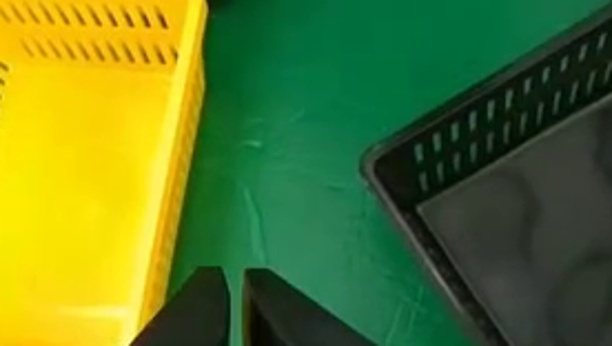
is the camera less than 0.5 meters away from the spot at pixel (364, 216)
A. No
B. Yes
B
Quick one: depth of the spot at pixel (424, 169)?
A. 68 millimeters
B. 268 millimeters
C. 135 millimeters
B
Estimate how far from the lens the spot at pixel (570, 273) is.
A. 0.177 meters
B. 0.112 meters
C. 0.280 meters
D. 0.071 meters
C
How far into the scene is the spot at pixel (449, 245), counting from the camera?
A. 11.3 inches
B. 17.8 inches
A
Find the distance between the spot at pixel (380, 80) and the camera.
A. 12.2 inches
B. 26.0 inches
A
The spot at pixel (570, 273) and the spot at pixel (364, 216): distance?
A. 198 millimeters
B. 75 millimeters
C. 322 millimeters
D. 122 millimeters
B
